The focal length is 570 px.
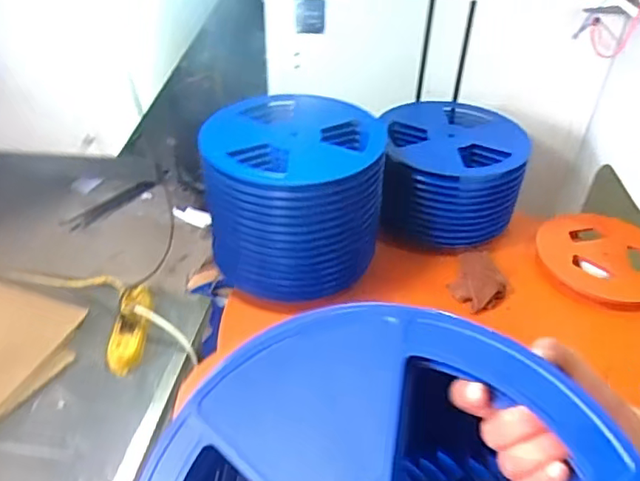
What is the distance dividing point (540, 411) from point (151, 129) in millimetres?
1857

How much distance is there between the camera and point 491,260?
1180 mm

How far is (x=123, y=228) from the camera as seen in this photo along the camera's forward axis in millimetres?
1964

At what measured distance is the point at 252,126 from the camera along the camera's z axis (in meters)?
1.038

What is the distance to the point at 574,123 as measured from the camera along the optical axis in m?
1.380

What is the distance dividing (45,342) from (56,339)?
1.9 centimetres

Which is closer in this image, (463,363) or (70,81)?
(463,363)

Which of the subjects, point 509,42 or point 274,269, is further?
point 509,42

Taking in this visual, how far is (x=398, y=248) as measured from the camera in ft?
3.857

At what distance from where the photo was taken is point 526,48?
1307 millimetres

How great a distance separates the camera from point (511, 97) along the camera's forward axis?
1.385m

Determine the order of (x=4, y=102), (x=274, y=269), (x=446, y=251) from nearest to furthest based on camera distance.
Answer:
(x=4, y=102) → (x=274, y=269) → (x=446, y=251)

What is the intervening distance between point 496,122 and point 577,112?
259 millimetres

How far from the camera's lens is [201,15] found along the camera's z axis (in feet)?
3.037

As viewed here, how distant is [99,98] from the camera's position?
35.26 inches

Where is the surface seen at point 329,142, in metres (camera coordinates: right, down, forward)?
(0.018, -0.174, 1.012)

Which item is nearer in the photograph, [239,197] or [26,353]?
[239,197]

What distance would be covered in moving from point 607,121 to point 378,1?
0.562 m

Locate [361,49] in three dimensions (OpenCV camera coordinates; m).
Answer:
(0.103, -0.473, 1.407)

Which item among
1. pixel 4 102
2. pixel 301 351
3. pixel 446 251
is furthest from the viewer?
pixel 446 251

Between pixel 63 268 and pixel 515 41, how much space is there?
1492 mm

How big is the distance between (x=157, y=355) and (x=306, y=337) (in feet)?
2.342

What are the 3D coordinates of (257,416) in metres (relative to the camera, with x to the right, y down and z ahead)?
(-0.042, 0.118, 0.381)
